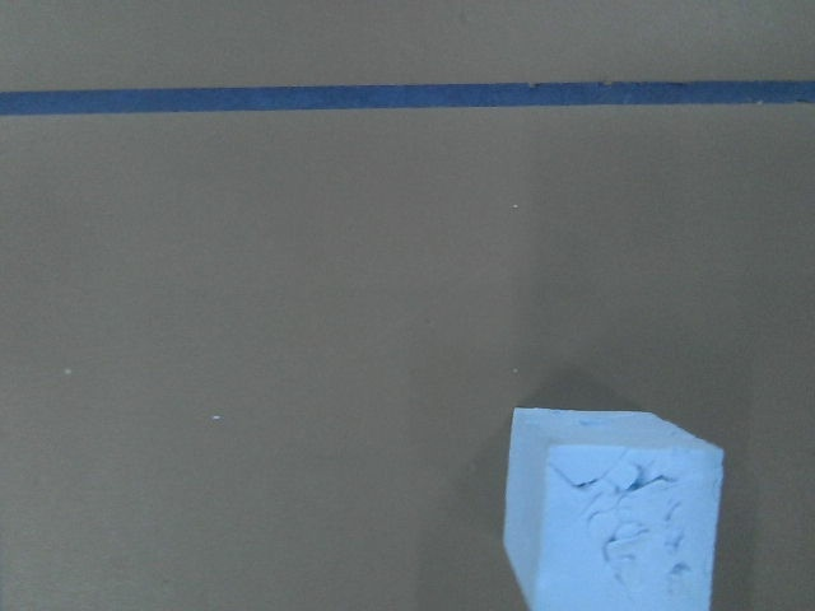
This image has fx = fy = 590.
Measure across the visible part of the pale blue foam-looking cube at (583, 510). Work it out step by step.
Physical size ≈ 8.3 cm
Edges: (505, 508), (718, 516)
Size in the image = √((718 − 505)² + (516 − 508)²) = 213 px
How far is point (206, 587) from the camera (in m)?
0.260
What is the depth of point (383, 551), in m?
0.262
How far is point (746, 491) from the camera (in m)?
0.265
